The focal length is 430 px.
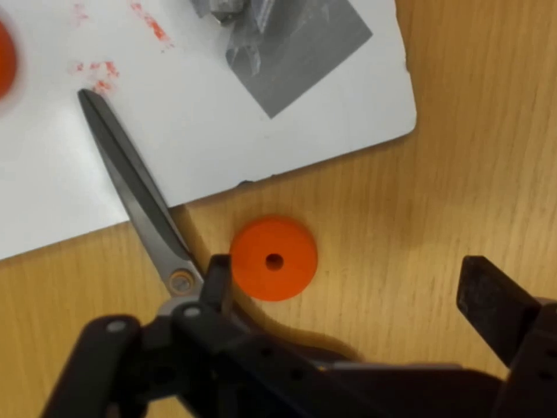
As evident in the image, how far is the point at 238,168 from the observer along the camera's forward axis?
6.42 inches

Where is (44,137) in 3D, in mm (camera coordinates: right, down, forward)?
(-88, -27, 158)

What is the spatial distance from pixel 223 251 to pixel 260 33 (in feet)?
0.285

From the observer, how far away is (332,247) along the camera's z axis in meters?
0.180

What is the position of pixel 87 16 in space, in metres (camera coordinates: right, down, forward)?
(-0.067, -0.067, 0.147)

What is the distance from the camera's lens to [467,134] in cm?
16.7

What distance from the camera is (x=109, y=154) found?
0.510ft

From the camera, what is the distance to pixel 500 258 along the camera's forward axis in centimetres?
18.3

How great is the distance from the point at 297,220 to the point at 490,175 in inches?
3.10

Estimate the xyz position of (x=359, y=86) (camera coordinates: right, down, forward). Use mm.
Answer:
(29, -44, 156)

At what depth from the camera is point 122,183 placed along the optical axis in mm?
158

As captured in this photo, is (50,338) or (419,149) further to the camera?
(50,338)

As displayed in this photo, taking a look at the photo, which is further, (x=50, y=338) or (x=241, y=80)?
(x=50, y=338)

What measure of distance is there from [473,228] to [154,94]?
0.452 ft

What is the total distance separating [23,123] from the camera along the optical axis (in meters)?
0.157

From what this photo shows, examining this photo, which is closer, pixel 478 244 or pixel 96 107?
pixel 96 107

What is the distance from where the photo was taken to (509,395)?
7.8cm

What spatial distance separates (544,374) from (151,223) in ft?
0.426

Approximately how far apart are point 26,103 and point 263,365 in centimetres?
13.3

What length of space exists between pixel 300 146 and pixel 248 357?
0.302 feet

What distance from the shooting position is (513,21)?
0.155 meters
